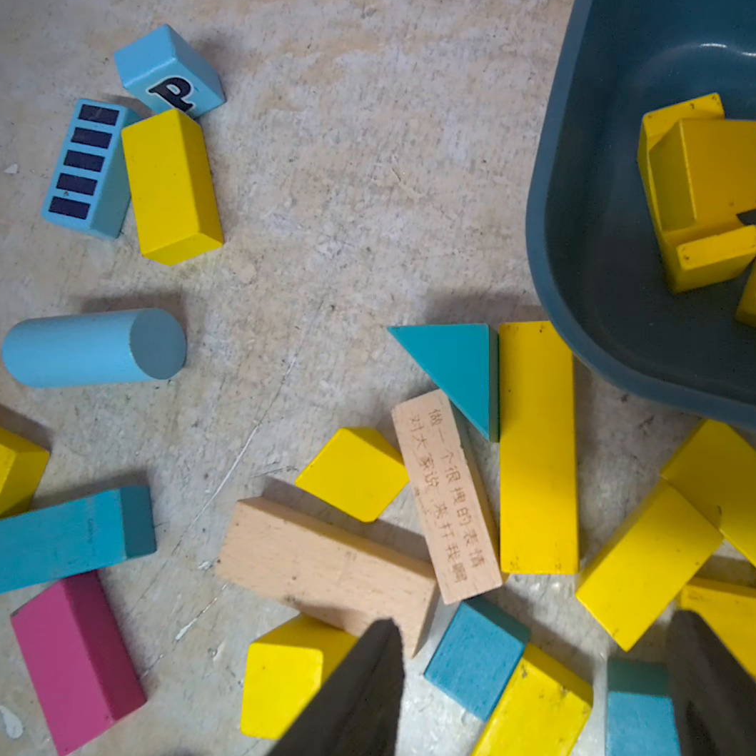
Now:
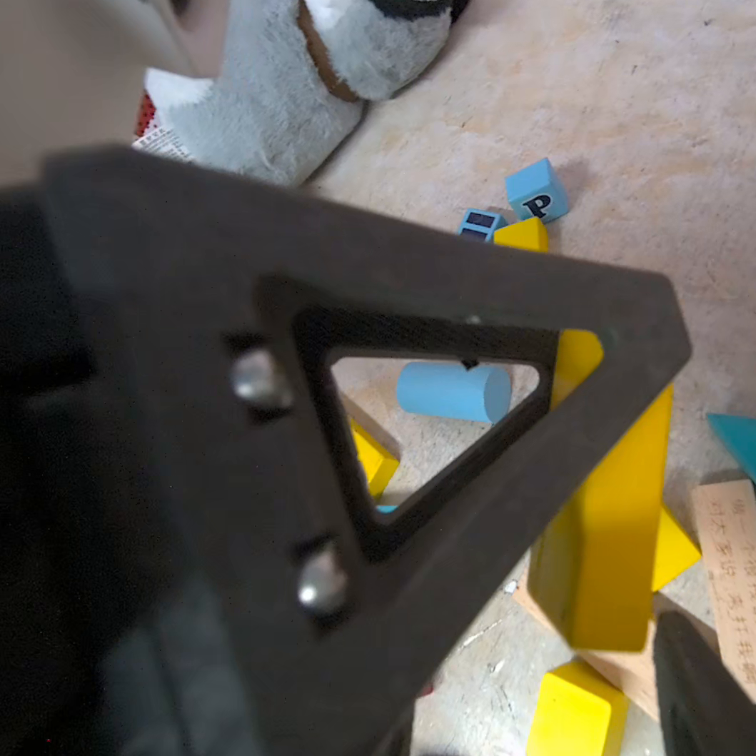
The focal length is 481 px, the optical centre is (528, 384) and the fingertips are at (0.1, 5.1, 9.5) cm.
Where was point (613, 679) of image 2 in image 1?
[335, 621]
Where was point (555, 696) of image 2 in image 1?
[263, 663]
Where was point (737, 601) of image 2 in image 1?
[442, 509]
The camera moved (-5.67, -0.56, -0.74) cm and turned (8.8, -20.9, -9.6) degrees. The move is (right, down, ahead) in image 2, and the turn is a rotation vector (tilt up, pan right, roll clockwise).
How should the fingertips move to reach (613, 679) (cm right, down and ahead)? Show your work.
In image 1: (335, 621)
Lens distortion: small
With the camera's turn undone = (335, 621) rotated by (-8.8, 20.9, 9.6) degrees = (470, 672)
Parallax in x = 470 - 613 = -143 px
Pixels from centre = 470 - 528 = -58 px
Depth = (focal length · move right - pixels from centre · move ahead) / parallax = (481 · (-5.67) - (-58) · (-0.74)) / (-143) = (-2727.27 - 42.92) / (-143) = -2770.19 / (-143) = 19.4 cm
Right of the camera ≈ 3.4 cm
Down from the camera ≈ 11.1 cm
From the fingertips = (right, down, depth) - fingertips = (3.4, 11.1, 19.4) - (0.1, 5.1, 9.5) = (3.3, 6.0, 9.9) cm
Is that point where the fingertips would close? no
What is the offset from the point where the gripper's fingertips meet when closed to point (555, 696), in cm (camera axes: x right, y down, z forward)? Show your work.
In image 1: (263, 663)
Lens distortion: small
With the camera's turn undone = (263, 663) rotated by (-8.8, 20.9, 9.6) degrees = (402, 689)
Parallax in x = 402 - 555 = -153 px
Pixels from centre = 402 - 528 = -126 px
Depth = (focal length · move right - pixels from centre · move ahead) / parallax = (481 · (-5.67) - (-126) · (-0.74)) / (-153) = (-2727.27 - 93.24) / (-153) = -2820.51 / (-153) = 18.4 cm
Right of the camera ≈ 1.0 cm
Down from the camera ≈ 11.2 cm
From the fingertips = (right, down, depth) - fingertips = (1.0, 11.2, 18.4) - (0.1, 5.1, 9.5) = (0.9, 6.1, 8.9) cm
Is that point where the fingertips would close? no
